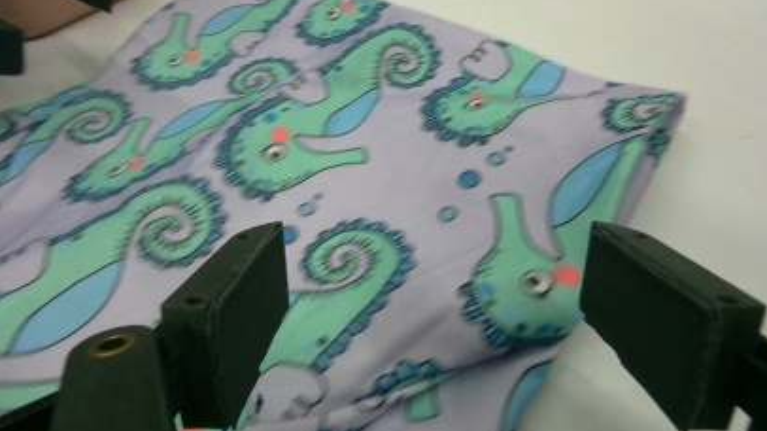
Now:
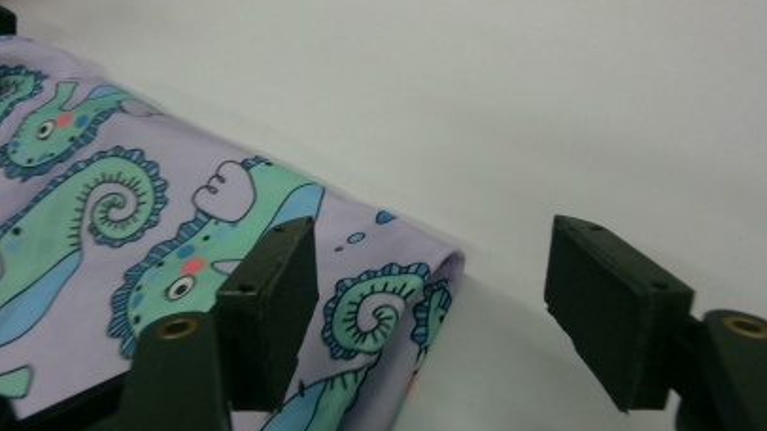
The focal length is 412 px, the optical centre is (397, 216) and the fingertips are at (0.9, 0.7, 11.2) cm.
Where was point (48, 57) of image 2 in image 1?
out of view
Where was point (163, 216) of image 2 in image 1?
[438, 72]
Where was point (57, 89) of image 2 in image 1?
out of view
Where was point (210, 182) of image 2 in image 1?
[474, 53]
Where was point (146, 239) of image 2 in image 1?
[427, 85]
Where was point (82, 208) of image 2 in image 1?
[379, 60]
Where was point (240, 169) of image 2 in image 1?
[496, 46]
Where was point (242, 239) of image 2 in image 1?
[502, 90]
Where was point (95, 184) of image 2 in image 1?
[388, 45]
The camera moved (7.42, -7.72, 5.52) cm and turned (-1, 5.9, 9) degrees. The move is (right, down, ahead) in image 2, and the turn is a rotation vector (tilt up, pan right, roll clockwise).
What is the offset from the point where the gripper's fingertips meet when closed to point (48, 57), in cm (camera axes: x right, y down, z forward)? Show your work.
In image 1: out of view, so can't triangulate
Depth ≈ 21.0 cm
Right of the camera ≈ -18.0 cm
Down from the camera ≈ -8.2 cm
From the fingertips = (right, down, depth) - fingertips = (-18.0, -8.2, 21.0) - (0.9, 0.7, 11.2) = (-18.9, -8.9, 9.8) cm
Between the fingers? no
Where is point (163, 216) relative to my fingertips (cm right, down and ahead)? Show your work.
In image 1: (438, 72)
Lens distortion: small
Without the rotation = (438, 72) rotated by (1, -5.9, -9) degrees = (372, 63)
Disparity in x = 372 - 163 = 209 px
Pixels from centre = 372 - 397 = -25 px
Depth = (focal length * move right - pixels from centre * move ahead) / disparity = (412 * 7.42 - (-25) * 5.52) / 209 = (3057.04 - (-138)) / 209 = 3195.04 / 209 = 15.3 cm
Right of the camera = (x - centre x) * depth / focal length = (163 - 397) * 15.3 / 412 = -8.7 cm
Down from the camera = (y - centre y) * depth / focal length = (216 - 216) * 15.3 / 412 = 0.0 cm
From the fingertips = (right, down, depth) - fingertips = (-8.7, 0.0, 15.3) - (0.9, 0.7, 11.2) = (-9.6, -0.7, 4.1) cm
Between the fingers? no
